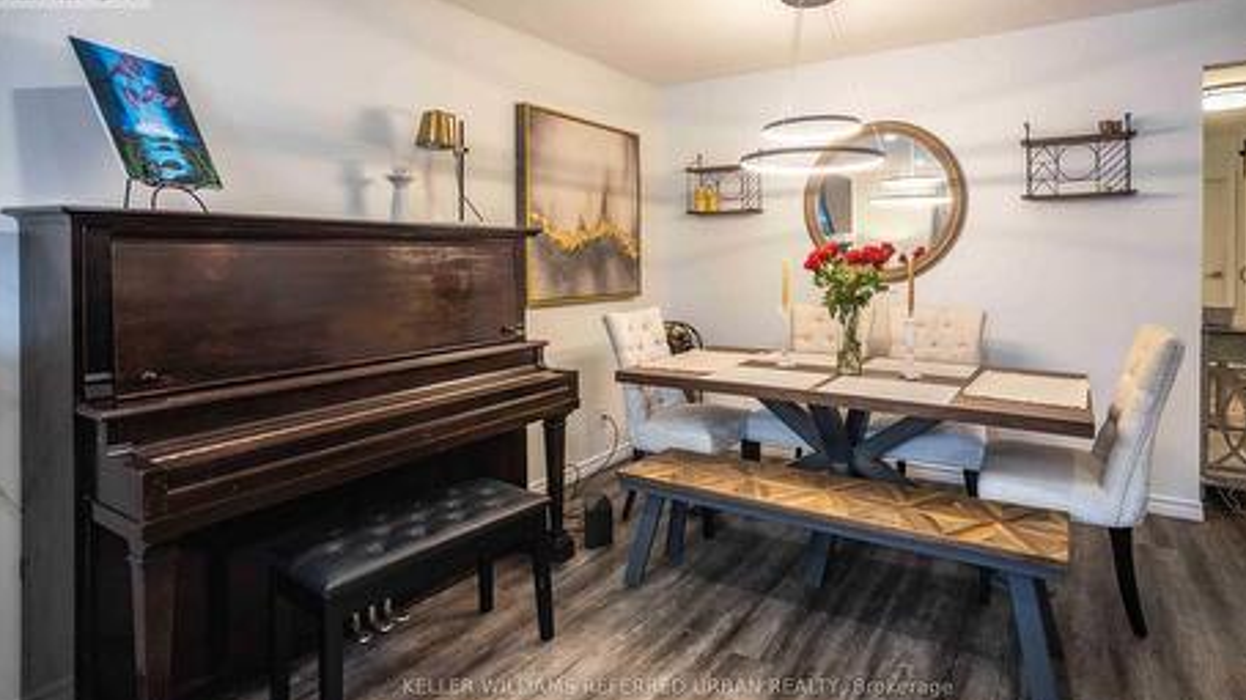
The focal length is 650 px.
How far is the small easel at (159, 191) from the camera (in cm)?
208.6
